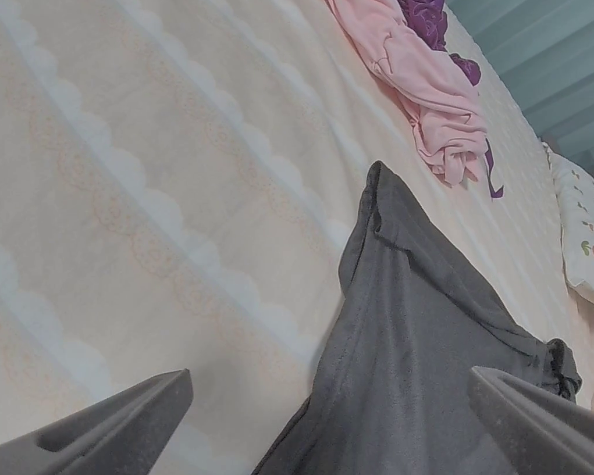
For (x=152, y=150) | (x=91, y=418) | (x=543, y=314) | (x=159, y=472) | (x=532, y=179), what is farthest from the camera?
(x=532, y=179)

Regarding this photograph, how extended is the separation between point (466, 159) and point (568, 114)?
1.381m

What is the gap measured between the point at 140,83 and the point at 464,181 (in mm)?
371

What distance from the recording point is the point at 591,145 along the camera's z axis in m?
1.038

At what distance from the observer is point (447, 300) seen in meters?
0.241

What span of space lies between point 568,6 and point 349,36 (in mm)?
1334

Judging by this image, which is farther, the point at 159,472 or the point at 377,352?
the point at 377,352

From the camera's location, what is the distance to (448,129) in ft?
0.959

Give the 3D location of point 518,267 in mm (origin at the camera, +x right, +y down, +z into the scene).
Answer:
(330, 47, 382)

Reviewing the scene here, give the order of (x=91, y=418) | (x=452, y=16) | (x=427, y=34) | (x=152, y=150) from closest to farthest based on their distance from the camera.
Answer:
(x=91, y=418) < (x=152, y=150) < (x=427, y=34) < (x=452, y=16)

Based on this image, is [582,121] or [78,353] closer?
[78,353]

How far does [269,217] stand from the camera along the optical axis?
0.596 ft

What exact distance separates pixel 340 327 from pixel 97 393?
0.133 m

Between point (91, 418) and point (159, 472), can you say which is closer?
point (91, 418)

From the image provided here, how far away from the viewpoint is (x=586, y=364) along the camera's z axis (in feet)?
1.687

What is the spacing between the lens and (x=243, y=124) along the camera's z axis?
0.191 m

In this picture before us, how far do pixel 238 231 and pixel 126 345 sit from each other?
8.2 cm

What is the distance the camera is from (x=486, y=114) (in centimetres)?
54.1

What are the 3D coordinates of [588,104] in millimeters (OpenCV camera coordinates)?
(1330, -614, 933)

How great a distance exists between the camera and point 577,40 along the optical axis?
799 millimetres

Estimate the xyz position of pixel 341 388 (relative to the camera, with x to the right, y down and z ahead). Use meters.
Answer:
(0.025, 0.088, 0.162)

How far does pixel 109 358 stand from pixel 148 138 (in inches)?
4.44

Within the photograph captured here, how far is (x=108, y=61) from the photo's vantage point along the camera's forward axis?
5.92 inches
